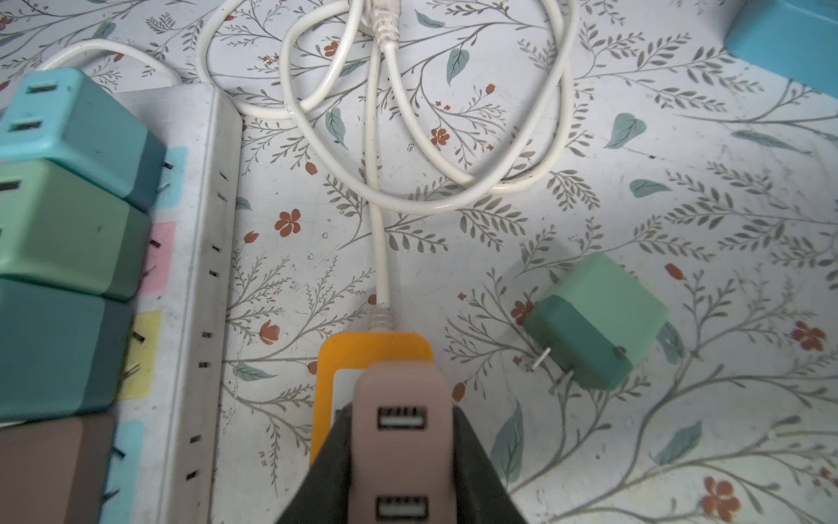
**Taking x to grow rightward, would the offset dx = x_object - x_centre for the white power strip be positive or negative?
A: positive
B: negative**
B

**Of the two upright gridlines in a rule-of-thirds overlay, which one, left or right, is more distant from the white power strip?
A: right
B: left**
A

